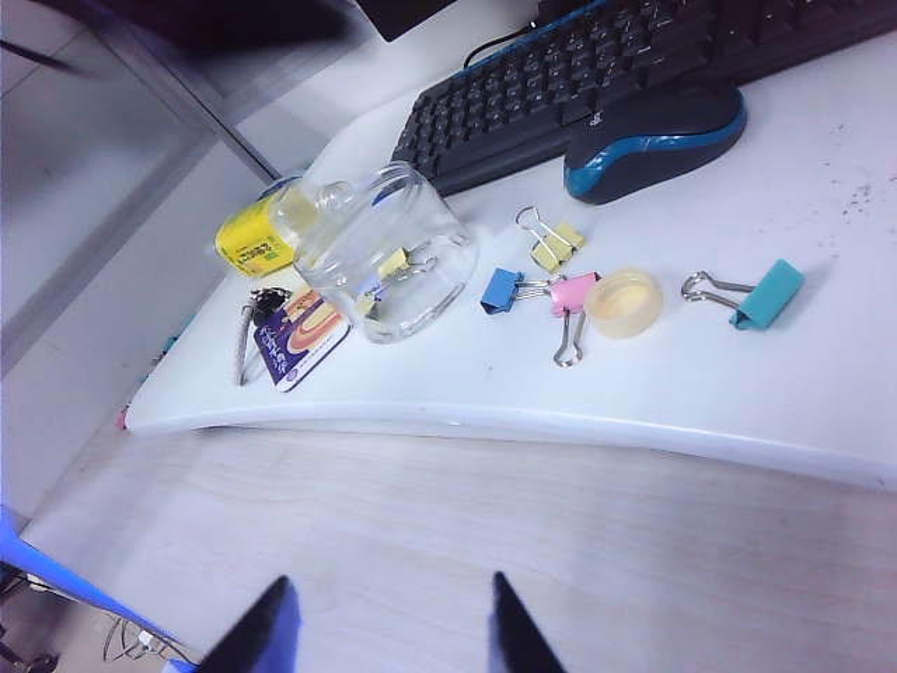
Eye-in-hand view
If this image were projected onto a thin translucent screen, which side of the pink clip @ column 568, row 293 would the blue clip @ column 767, row 297 seem to be on, left or right, to someone standing behind the screen?
left
If the photo is trimmed a little at a time from the top, which of the blue computer mouse or the blue clip @ column 767, row 297 gets cut off first?
the blue computer mouse
Is more or less of the blue clip @ column 767, row 297 found on the photo's right half than on its left half?
more
After the wrist spins the camera 180 degrees about its viewing axis, where does the blue computer mouse appear, left or right?
left
After mirroring the image top-to-bottom, which would appear higher, the blue clip @ column 767, row 297 or the blue computer mouse?
the blue clip
If a perception system reported the blue computer mouse's side relative to the gripper in the camera view with left and right swapped by a bug, which side would it report, right or left?
left
